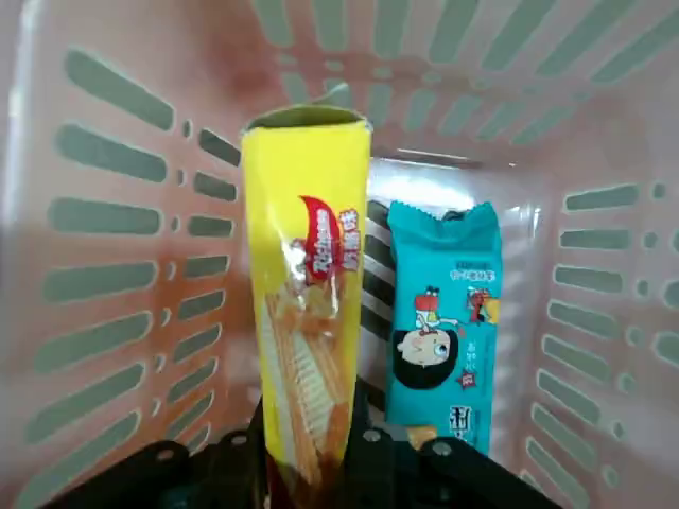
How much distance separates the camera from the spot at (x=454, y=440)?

10.4 centimeters

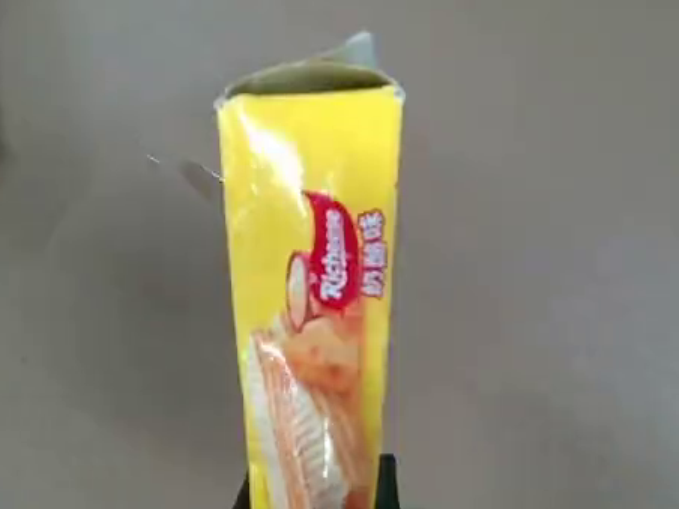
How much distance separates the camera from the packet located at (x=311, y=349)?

9.6 centimeters

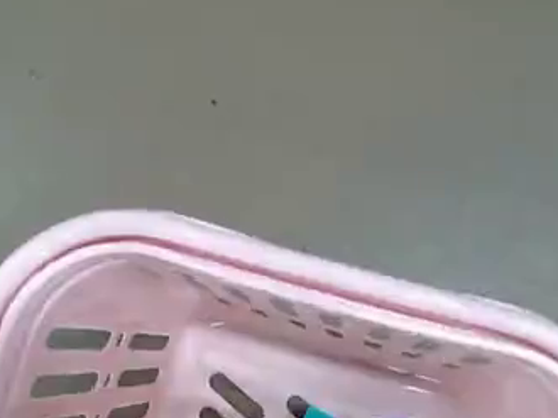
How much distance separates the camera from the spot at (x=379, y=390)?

31.4 centimeters

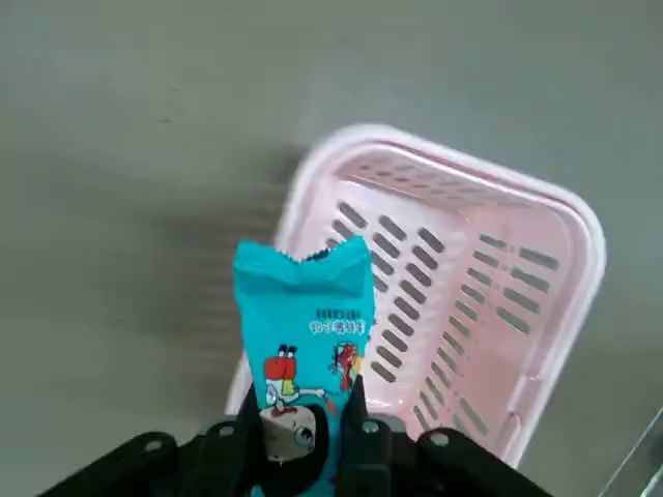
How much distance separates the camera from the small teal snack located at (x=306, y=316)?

13.2 centimeters

